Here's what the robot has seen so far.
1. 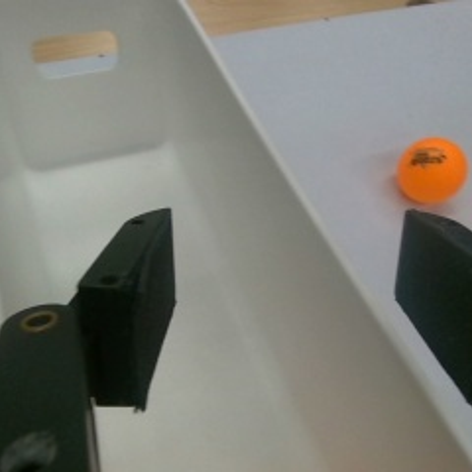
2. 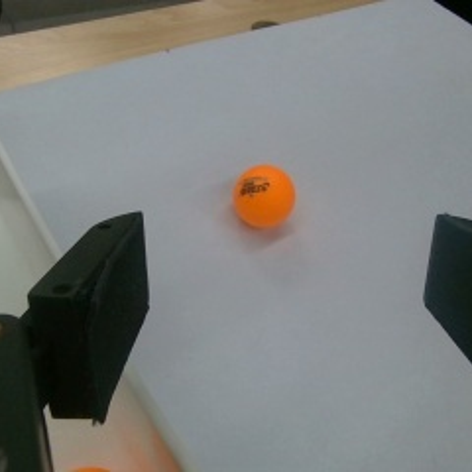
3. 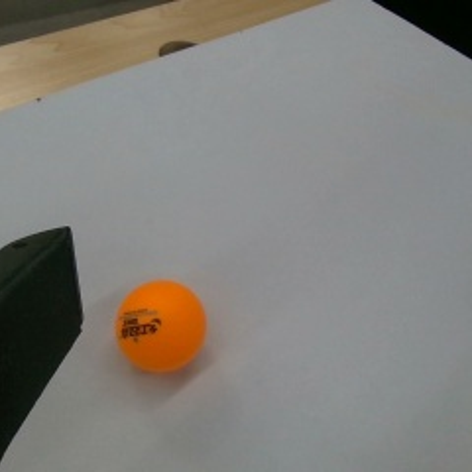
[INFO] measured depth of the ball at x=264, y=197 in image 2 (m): 0.259
